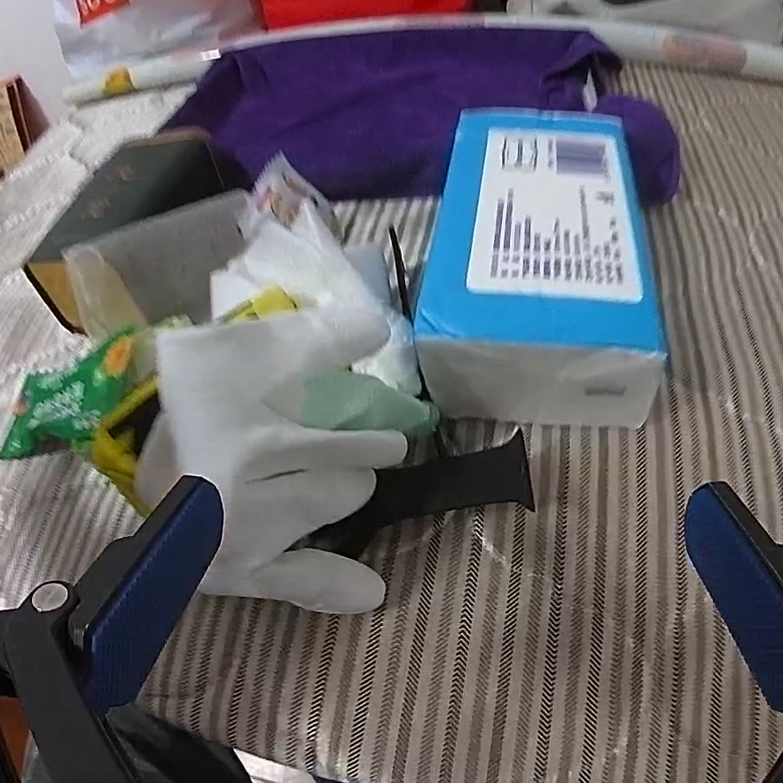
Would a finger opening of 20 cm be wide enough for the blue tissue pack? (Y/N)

Y.

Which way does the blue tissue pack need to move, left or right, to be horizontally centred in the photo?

left

